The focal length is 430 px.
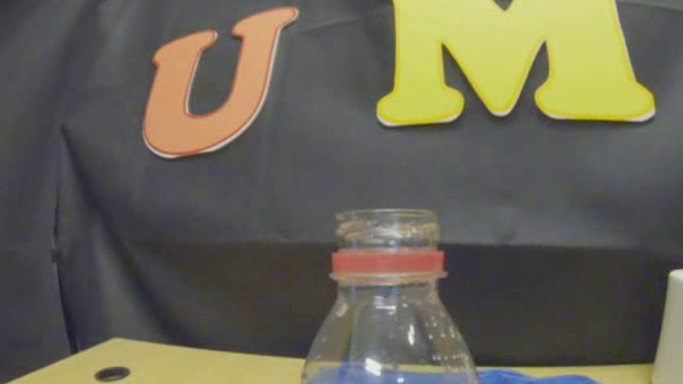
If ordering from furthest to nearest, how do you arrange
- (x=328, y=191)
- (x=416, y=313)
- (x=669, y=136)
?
1. (x=328, y=191)
2. (x=669, y=136)
3. (x=416, y=313)

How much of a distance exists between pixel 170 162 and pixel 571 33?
686 mm

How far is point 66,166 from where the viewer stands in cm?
92.1

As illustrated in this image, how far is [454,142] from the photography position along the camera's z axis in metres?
0.51

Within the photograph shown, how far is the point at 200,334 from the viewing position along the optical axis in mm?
686

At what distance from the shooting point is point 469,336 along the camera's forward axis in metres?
0.49

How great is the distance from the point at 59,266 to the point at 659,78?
1248 mm

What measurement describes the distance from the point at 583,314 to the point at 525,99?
1.024ft

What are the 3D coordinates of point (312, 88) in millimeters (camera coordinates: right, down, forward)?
(-47, -181, 628)

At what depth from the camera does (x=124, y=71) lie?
2.901 ft

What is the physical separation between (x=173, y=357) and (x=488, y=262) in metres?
0.49

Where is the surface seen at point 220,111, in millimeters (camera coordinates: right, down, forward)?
(-211, -168, 710)

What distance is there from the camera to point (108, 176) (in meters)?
0.83

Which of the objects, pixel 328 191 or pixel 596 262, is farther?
pixel 328 191

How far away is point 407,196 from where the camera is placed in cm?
52.9

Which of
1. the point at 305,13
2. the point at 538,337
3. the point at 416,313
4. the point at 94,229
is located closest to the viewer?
the point at 416,313

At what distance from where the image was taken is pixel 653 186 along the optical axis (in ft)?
1.29

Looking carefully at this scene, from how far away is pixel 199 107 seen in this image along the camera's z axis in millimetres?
743

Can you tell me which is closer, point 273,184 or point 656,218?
point 656,218

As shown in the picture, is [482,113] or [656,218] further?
[482,113]

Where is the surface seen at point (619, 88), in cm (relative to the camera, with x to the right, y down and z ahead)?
(31.9, -16.6, 41.9)

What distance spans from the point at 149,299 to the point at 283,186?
0.41 m

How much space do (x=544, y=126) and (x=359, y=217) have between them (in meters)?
0.43
